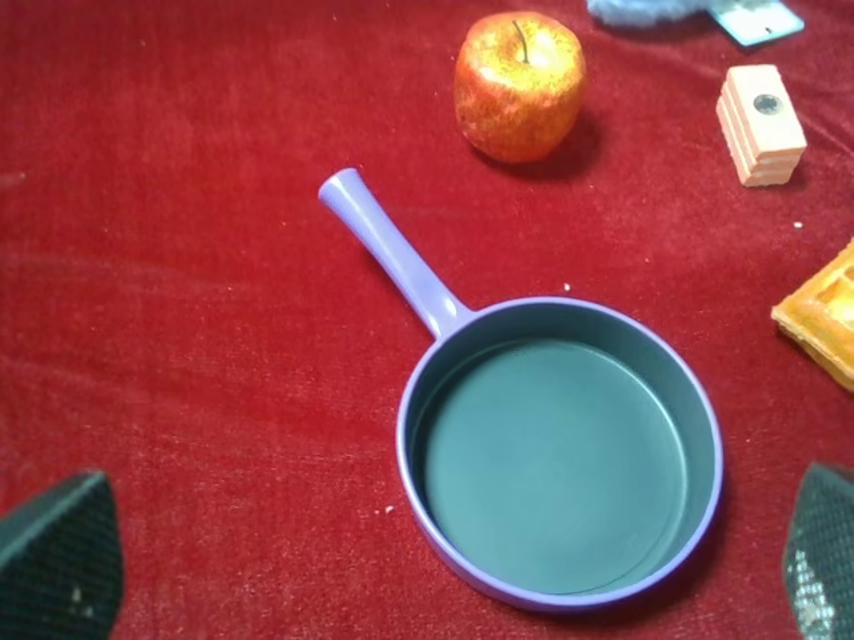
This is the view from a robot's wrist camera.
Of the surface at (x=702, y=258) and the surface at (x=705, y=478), the surface at (x=702, y=258) is lower.
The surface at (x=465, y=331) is 3.3 centimeters above the work surface.
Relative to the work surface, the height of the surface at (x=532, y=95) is 6.3 centimeters.
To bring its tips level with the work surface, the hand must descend 25.4 centimeters.
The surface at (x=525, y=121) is 4.8 centimeters above the work surface.
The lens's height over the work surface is 37.7 centimeters.
